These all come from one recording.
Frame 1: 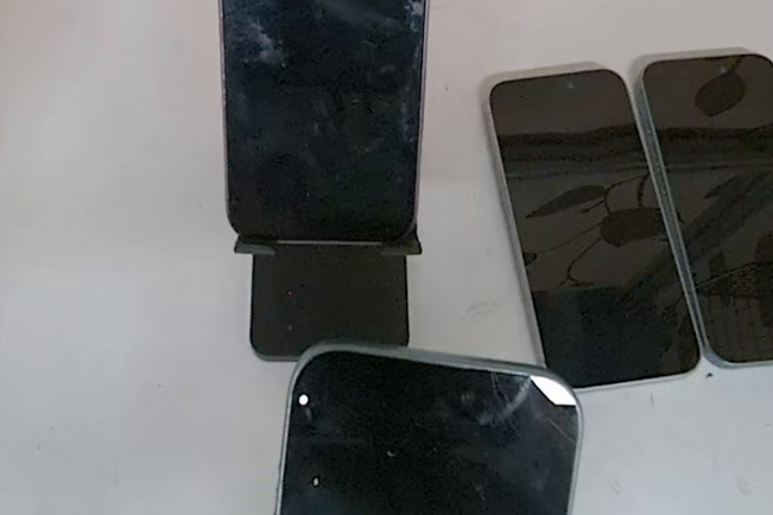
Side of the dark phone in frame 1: right.
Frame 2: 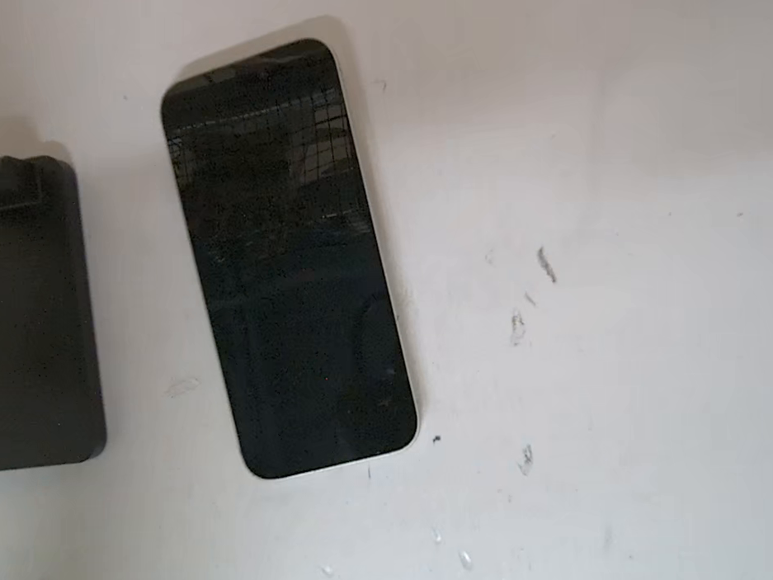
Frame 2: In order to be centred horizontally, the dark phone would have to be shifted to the right.
